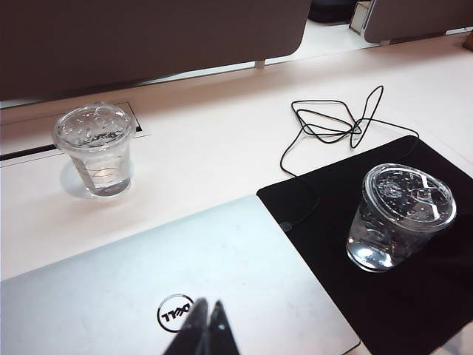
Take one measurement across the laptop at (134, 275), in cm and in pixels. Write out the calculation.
Real span ≈ 33.3 cm
Opposite edges: (19, 275), (313, 275)
Span in pixels = 313 - 19 = 294 px
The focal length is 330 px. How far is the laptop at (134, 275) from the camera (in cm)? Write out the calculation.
Depth = focal length * real span / span in pixels = 330 * 33.3 / 294 = 37.4 cm
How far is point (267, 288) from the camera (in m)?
0.388
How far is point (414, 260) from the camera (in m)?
0.451
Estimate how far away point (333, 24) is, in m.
1.033
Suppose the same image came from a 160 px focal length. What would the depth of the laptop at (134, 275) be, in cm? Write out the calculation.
Depth = focal length * real span / span in pixels = 160 * 33.3 / 294 = 18.1 cm
